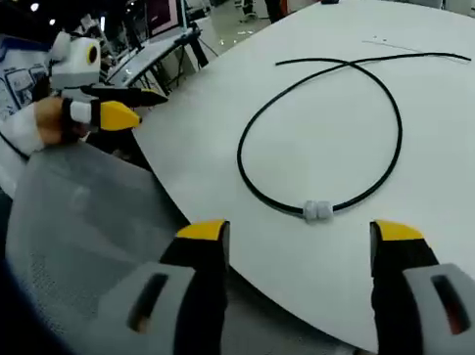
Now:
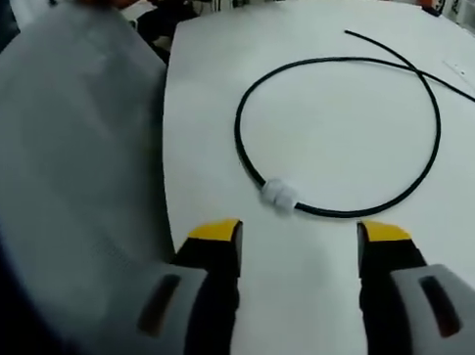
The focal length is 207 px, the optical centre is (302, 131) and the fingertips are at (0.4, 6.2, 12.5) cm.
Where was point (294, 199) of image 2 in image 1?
[329, 205]
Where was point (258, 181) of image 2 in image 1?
[296, 212]
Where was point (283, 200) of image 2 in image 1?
[322, 211]
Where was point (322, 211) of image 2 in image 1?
[350, 202]
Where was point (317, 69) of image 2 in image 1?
[277, 108]
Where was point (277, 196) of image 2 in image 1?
[317, 211]
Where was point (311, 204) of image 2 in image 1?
[341, 202]
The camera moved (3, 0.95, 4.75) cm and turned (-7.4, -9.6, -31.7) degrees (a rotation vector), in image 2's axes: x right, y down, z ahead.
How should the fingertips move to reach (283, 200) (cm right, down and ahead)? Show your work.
Same point in image 1: (322, 211)
Lens distortion: small
With the camera's turn undone = (322, 211) rotated by (7.4, 9.6, 31.7) degrees = (317, 191)
Parallax in x = 317 - 283 = 34 px
Pixels from centre = 317 - 302 = 15 px
Depth = (focal length * move right - pixels from centre * move ahead) / parallax = (207 * 3 - 15 * 4.75) / 34 = (621 - 71.25) / 34 = 549.75 / 34 = 16.2 cm
Right of the camera ≈ -1.5 cm
Down from the camera ≈ 5.7 cm
Offset = (right, down, depth) - fingertips = (-1.5, 5.7, 16.2) - (0.4, 6.2, 12.5) = (-1.9, -0.5, 3.7) cm
Would the fingertips close on that exact spot? no
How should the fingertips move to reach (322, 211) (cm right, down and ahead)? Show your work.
Same point in image 1: (350, 202)
Lens distortion: small
With the camera's turn undone = (350, 202) rotated by (7.4, 9.6, 31.7) degrees = (346, 200)
Parallax in x = 346 - 322 = 24 px
Pixels from centre = 346 - 302 = 44 px
Depth = (focal length * move right - pixels from centre * move ahead) / parallax = (207 * 3 - 44 * 4.75) / 24 = (621 - 209) / 24 = 412 / 24 = 17.2 cm
Right of the camera ≈ 1.8 cm
Down from the camera ≈ 7.1 cm
Offset = (right, down, depth) - fingertips = (1.8, 7.1, 17.2) - (0.4, 6.2, 12.5) = (1.4, 0.9, 4.7) cm
Would the fingertips close on that exact spot? no
